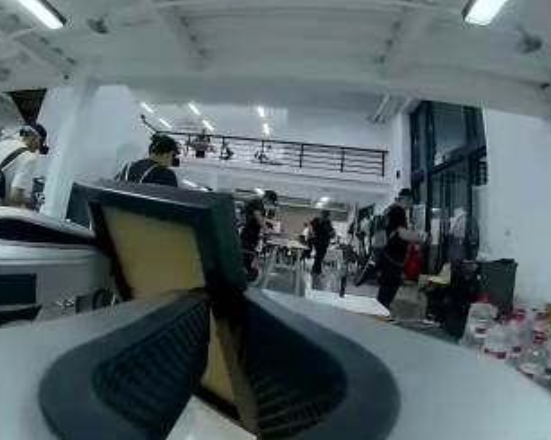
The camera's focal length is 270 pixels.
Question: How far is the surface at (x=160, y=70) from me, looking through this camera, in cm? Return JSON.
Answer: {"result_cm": 258.7}

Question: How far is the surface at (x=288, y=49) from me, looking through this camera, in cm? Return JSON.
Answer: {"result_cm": 235.8}

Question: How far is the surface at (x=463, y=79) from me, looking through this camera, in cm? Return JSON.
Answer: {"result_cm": 237.6}

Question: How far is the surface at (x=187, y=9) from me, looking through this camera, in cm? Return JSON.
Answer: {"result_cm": 181.9}

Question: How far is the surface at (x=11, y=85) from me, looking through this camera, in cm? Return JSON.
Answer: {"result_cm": 277.1}

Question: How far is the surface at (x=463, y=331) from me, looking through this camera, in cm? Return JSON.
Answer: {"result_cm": 280.3}

